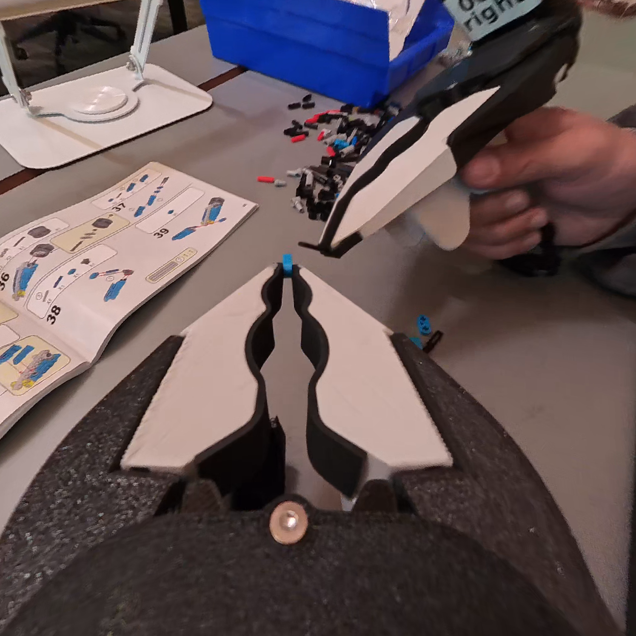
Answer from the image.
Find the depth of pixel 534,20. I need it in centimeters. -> Roughly 17.8 centimeters from the viewpoint.
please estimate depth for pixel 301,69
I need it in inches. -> Around 16.6 inches.
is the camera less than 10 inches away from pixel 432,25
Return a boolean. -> false
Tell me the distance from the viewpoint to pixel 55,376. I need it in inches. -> It's roughly 7.4 inches from the lens.
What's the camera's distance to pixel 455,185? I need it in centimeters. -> Roughly 17.2 centimeters.
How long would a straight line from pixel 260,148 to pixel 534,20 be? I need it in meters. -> They're about 0.251 meters apart.
